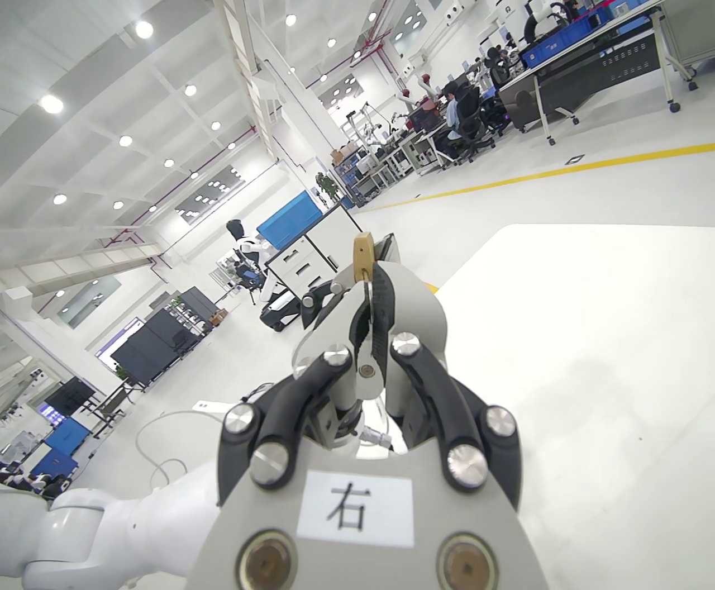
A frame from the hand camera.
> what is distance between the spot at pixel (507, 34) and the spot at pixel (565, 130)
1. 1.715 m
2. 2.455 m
1. 1.715 m
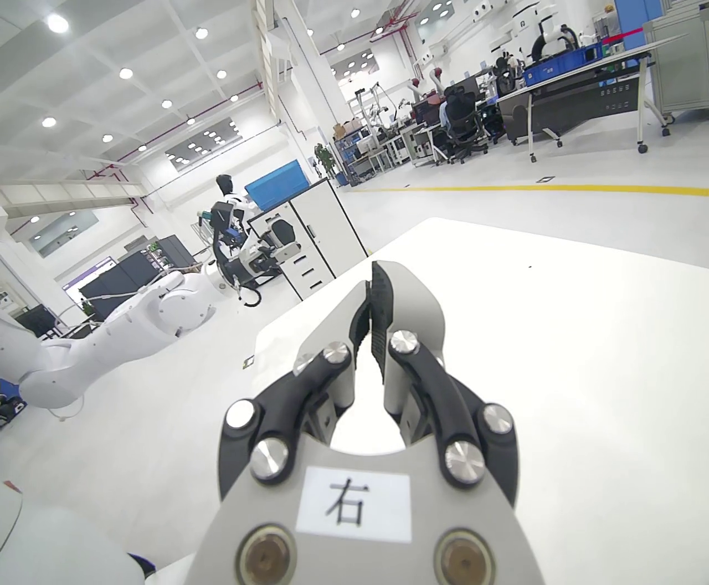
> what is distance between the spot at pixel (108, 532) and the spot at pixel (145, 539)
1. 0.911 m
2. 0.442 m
2. 0.442 m
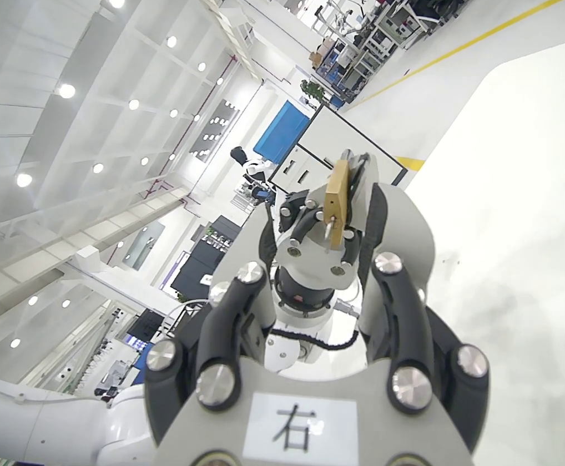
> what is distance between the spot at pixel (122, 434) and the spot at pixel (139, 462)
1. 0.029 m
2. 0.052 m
2. 0.052 m
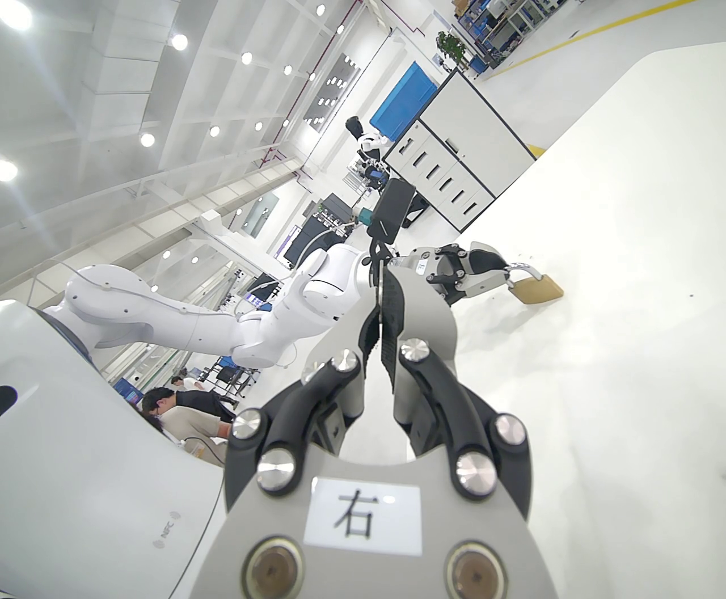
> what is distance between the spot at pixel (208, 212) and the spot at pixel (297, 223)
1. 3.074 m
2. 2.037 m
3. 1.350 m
2. 2.037 m
